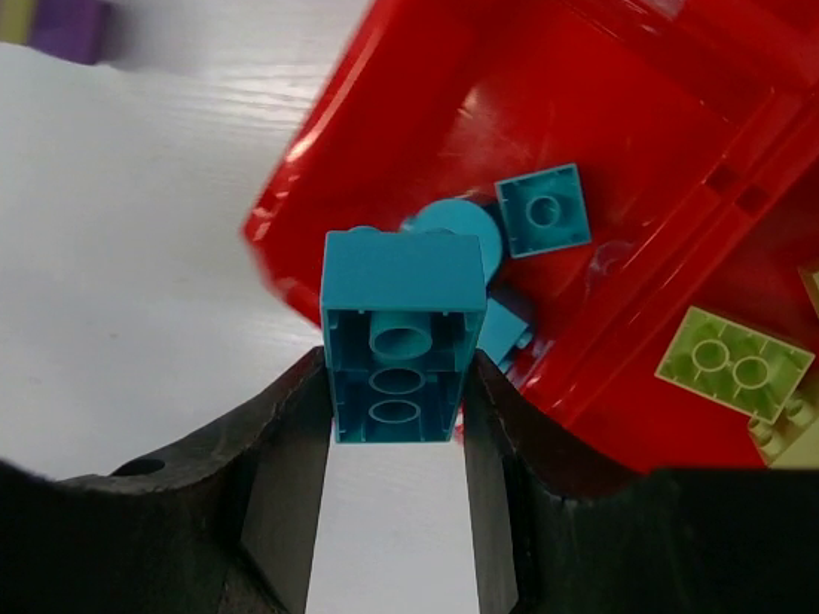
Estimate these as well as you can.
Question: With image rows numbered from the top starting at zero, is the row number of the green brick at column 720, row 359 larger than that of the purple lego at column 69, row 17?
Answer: yes

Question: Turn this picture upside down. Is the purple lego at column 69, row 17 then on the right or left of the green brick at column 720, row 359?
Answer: right

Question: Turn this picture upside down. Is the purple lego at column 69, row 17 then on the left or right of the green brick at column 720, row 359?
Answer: right

